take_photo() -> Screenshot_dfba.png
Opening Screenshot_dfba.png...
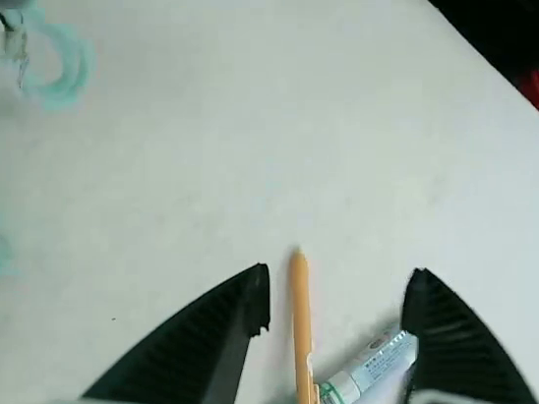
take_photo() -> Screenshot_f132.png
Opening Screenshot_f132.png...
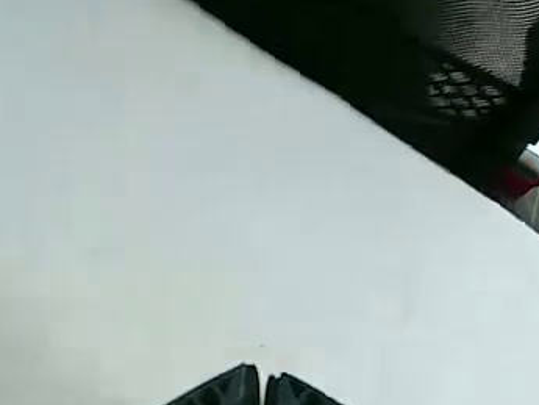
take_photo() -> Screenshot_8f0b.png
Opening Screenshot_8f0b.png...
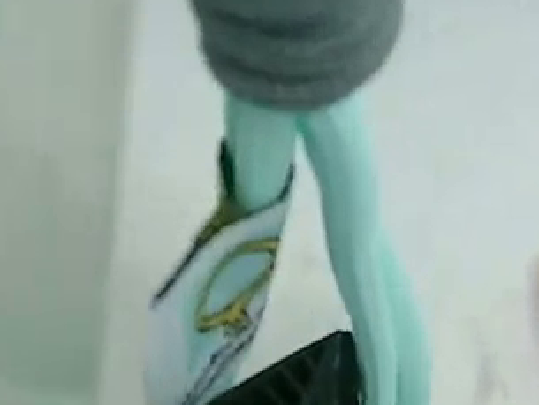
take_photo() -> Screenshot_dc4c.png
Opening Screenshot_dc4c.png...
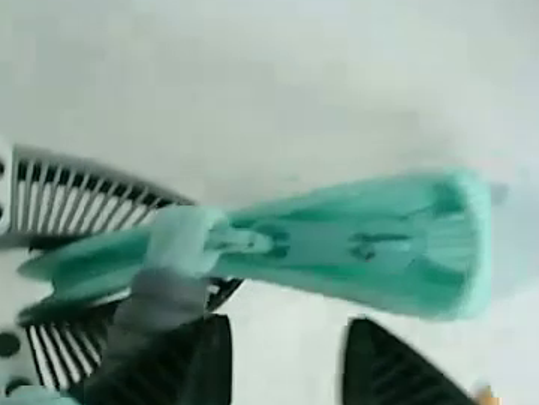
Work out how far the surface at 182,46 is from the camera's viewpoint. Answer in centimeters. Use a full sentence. Looking through the camera, the surface at 182,46 is about 36.7 centimetres away.
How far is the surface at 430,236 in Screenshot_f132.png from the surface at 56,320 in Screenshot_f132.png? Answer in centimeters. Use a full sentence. Between the surface at 430,236 in Screenshot_f132.png and the surface at 56,320 in Screenshot_f132.png, the distance is 22.7 centimetres.
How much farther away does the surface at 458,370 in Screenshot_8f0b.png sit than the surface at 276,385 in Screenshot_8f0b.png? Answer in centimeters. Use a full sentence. Along the optical axis, the surface at 458,370 in Screenshot_8f0b.png is offset behind the surface at 276,385 in Screenshot_8f0b.png by 9.3 centimetres.
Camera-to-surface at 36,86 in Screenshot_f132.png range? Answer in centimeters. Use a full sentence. The surface at 36,86 in Screenshot_f132.png sits 36.7 centimetres from the camera.
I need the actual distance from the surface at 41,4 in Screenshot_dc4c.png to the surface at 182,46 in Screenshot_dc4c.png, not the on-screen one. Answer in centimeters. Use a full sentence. The estimated distance from the surface at 182,46 in Screenshot_dc4c.png to the surface at 41,4 in Screenshot_dc4c.png is 7.4 centimetres.
